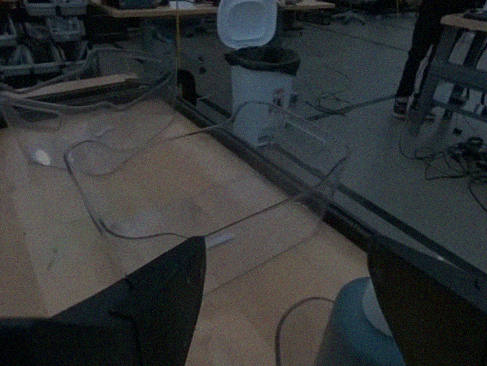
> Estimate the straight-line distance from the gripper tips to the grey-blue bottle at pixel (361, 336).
roughly 6.6 centimeters
